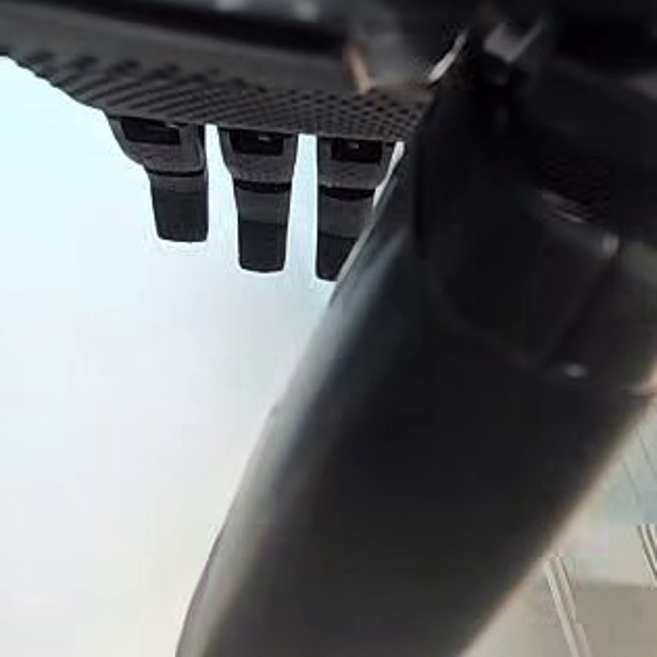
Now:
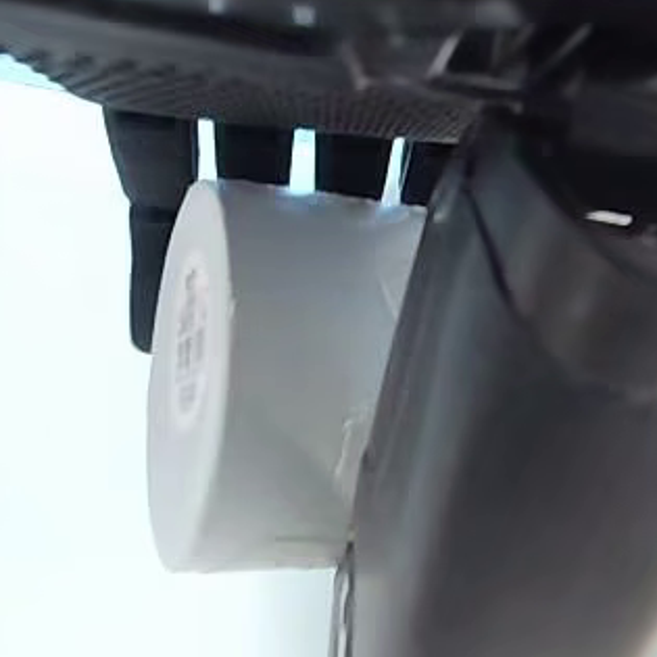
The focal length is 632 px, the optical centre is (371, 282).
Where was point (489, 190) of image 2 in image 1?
on the gripper
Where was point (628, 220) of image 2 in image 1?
on the gripper
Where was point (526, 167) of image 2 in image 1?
on the gripper
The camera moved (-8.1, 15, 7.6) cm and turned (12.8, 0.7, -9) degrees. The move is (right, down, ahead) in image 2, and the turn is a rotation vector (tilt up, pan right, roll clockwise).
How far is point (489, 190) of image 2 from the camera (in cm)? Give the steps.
In image 1: it moves with the camera, so can't triangulate
Depth ≈ 5.7 cm
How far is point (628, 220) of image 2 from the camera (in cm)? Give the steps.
In image 1: it moves with the camera, so can't triangulate
Depth ≈ 5.5 cm
